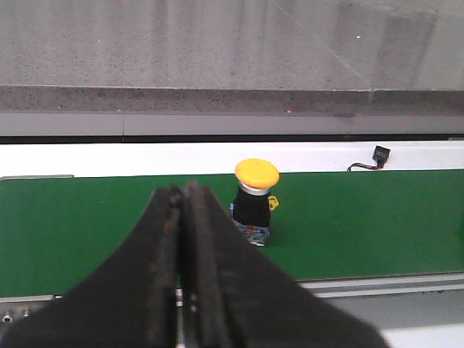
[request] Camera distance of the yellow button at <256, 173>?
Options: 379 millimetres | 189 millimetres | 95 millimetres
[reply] 379 millimetres
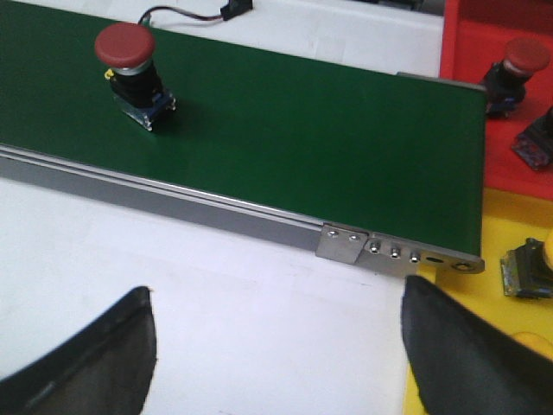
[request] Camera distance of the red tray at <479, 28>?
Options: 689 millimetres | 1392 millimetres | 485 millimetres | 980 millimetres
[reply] 485 millimetres
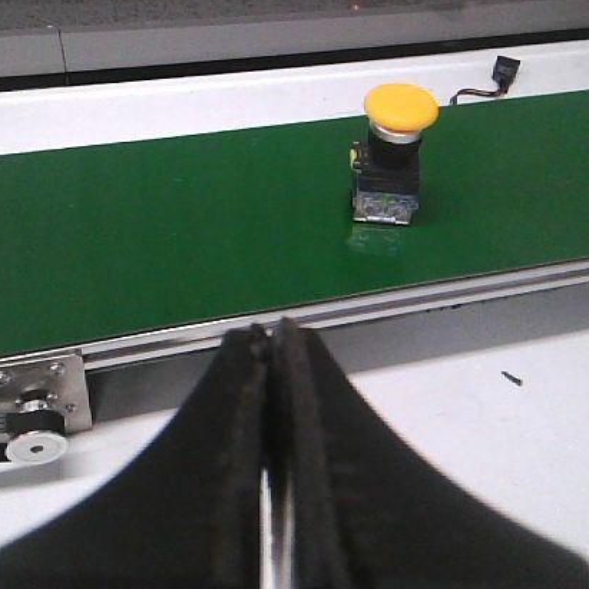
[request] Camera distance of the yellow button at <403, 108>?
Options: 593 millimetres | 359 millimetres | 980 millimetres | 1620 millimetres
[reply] 359 millimetres
